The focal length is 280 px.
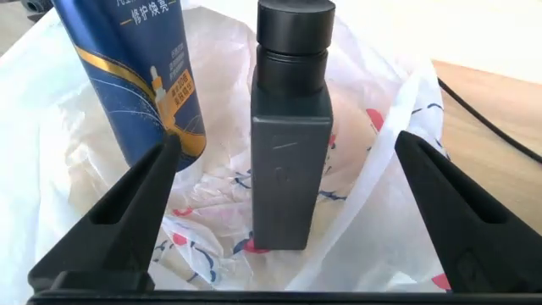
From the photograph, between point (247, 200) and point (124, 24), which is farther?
point (247, 200)

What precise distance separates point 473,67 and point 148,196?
45.9cm

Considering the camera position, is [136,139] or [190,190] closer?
[136,139]

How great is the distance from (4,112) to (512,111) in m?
0.454

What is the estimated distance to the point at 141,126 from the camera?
14.8 centimetres

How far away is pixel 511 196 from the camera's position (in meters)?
0.228

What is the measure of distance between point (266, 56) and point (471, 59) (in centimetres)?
39.8

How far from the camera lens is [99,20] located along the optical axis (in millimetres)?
109

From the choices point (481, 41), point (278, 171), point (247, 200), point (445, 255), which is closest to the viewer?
point (445, 255)

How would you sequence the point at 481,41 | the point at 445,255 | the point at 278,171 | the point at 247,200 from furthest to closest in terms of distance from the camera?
the point at 481,41, the point at 247,200, the point at 278,171, the point at 445,255

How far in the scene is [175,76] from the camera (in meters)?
0.153

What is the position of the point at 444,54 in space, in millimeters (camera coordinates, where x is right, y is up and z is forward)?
(249, 143, 398)

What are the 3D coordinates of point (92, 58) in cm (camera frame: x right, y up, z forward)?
(-7.8, 4.1, 11.9)

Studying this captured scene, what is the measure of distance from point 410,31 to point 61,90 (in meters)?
0.433

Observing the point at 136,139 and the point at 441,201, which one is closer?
the point at 441,201

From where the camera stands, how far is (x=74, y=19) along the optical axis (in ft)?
0.352

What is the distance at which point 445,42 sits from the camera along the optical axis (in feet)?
1.281

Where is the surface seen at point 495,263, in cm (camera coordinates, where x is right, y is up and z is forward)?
(5.5, -2.7, 6.8)

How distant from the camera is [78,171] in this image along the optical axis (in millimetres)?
214

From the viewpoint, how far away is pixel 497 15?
0.348 metres

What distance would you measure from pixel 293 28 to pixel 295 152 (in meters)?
0.051

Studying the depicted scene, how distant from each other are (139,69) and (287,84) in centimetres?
7.2

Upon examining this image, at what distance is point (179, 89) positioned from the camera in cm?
15.8
